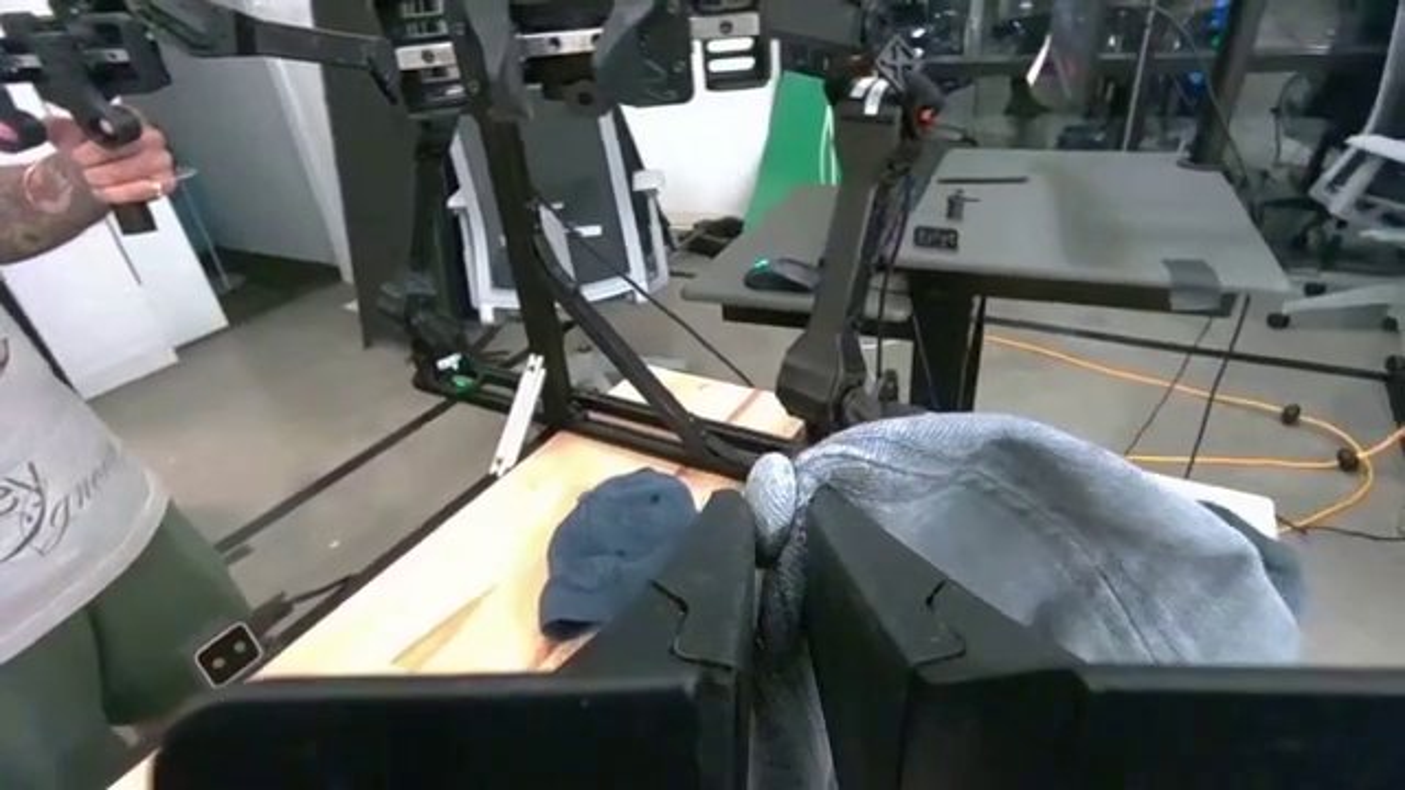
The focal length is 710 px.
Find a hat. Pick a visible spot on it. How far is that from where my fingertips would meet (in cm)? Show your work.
Where the fingertips would meet: at (784, 518), depth: about 10.9 cm
Hat: at (622, 529), depth: about 67.5 cm
Forward = object depth - fingertip depth = 67.5 - 10.9 = 56.6 cm
Right of the fingertips: about -9.9 cm
Down from the fingertips: about 10.8 cm
Straight-line distance = sqrt(forward^2 + right^2 + down^2) = sqrt(56.6^2 + (-9.9)^2 + 10.8^2) = 58.5 cm
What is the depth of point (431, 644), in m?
0.640
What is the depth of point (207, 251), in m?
4.155
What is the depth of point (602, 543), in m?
0.662
